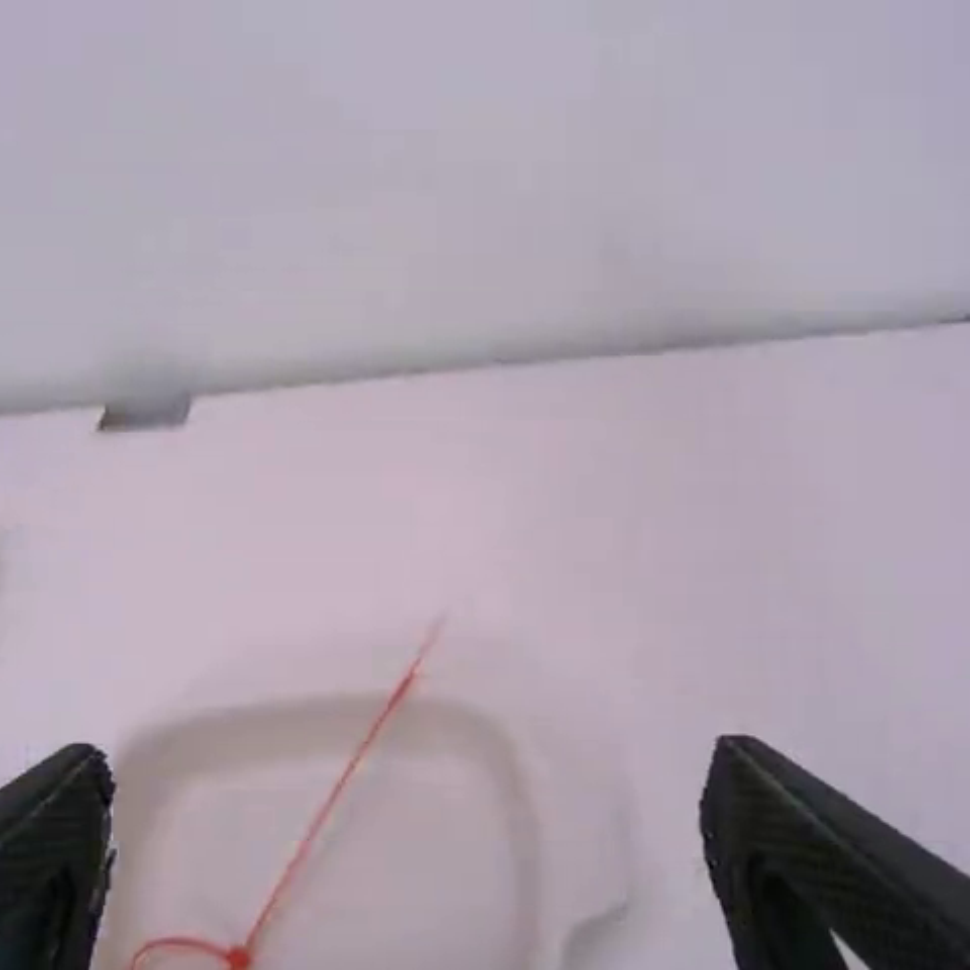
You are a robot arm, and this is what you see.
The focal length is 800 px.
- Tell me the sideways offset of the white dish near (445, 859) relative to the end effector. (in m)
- right 0.014 meters
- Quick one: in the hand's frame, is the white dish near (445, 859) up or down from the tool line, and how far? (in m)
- down 0.203 meters
